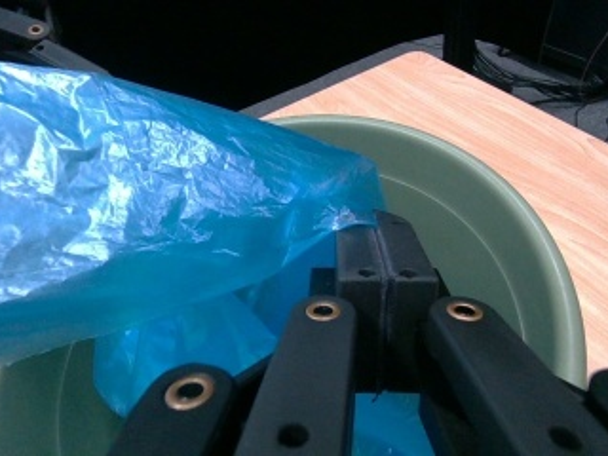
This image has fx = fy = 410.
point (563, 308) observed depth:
12.8 cm
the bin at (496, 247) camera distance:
17.4 cm
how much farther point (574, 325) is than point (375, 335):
4.4 cm
